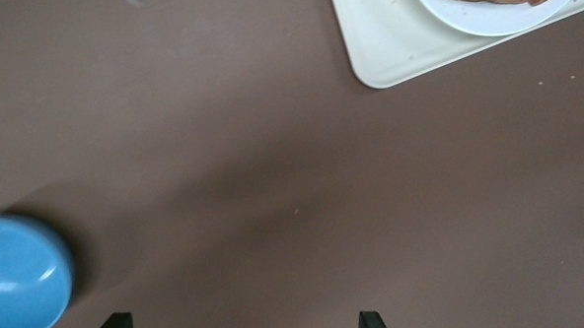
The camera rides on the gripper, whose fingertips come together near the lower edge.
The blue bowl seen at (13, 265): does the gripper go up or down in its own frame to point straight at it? down
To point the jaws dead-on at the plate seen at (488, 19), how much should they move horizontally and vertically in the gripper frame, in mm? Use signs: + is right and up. +249, +211
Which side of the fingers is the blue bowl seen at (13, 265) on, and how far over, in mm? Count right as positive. -267
